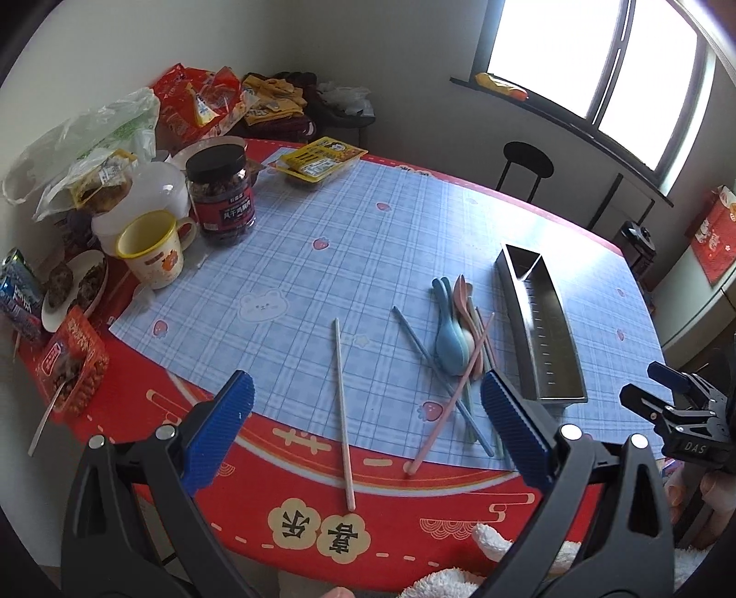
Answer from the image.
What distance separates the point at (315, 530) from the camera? Close to 20.0cm.
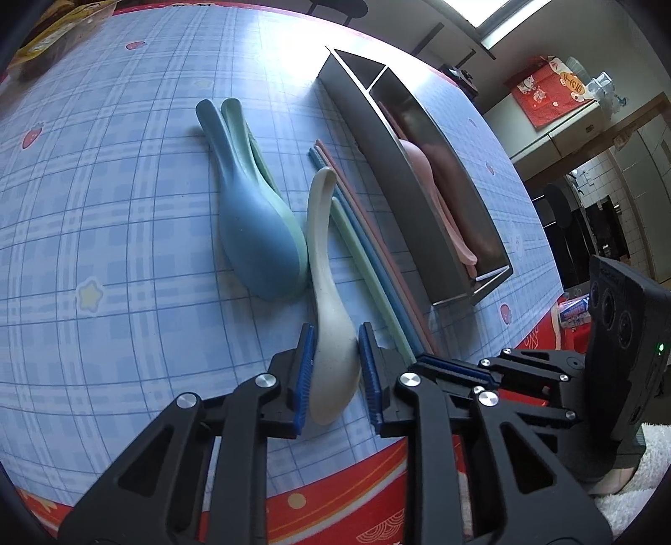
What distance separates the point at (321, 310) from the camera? Close to 12.9cm.
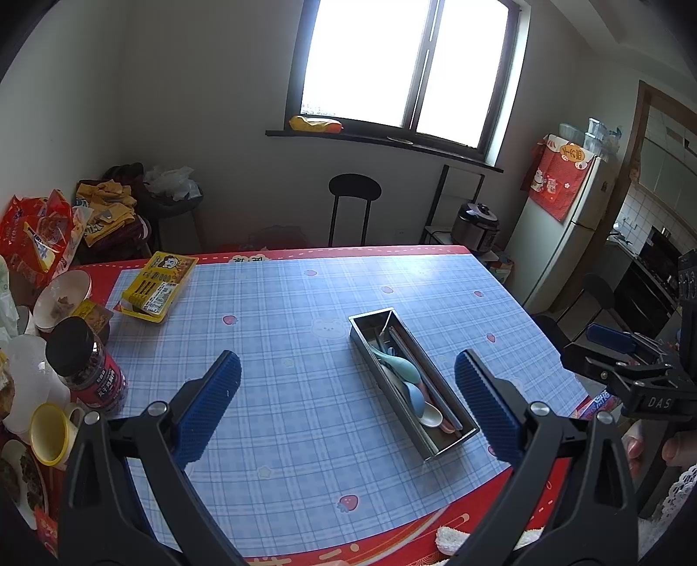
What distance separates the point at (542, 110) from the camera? Close to 132.1cm.
